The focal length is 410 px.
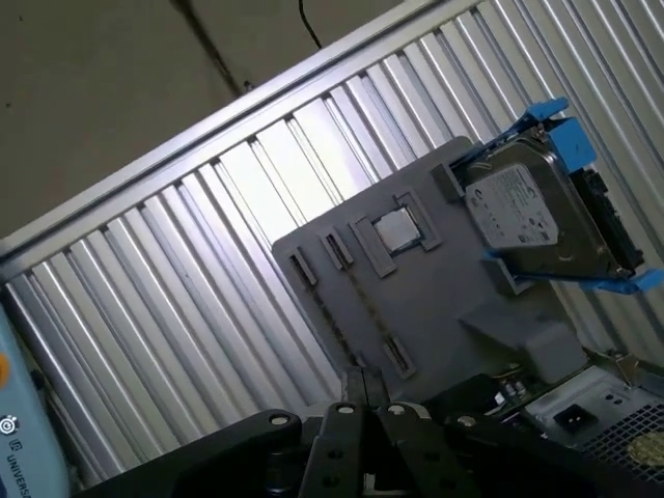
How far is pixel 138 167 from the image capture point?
0.374 meters

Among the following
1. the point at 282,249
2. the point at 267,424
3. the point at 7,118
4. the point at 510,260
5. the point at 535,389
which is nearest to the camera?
the point at 267,424

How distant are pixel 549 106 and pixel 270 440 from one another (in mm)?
213

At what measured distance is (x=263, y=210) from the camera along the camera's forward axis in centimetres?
37.8

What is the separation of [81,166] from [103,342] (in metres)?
0.909

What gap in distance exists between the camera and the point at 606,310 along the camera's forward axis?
38.4cm

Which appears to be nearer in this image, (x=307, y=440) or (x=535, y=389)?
(x=307, y=440)

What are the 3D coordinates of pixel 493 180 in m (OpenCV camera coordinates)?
(0.117, -0.053, 0.297)

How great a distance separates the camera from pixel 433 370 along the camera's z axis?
0.374 metres

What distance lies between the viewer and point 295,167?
0.377 metres

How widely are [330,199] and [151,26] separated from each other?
1022mm

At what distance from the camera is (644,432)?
0.985 ft

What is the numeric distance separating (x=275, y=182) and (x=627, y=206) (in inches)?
13.07

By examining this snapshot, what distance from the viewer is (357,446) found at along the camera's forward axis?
91mm

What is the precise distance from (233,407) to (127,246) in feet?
0.586

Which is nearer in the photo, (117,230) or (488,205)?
(488,205)

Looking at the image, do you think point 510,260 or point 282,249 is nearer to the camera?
point 510,260

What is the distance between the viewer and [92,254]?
0.378 meters

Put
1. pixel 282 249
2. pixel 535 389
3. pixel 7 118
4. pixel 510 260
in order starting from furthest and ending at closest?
pixel 7 118
pixel 282 249
pixel 510 260
pixel 535 389

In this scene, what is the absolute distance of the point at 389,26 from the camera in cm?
37.6

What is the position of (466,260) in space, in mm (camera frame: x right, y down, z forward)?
(122, 7, 373)

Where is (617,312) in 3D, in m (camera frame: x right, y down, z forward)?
(0.270, 0.056, 0.384)

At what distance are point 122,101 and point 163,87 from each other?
115 mm
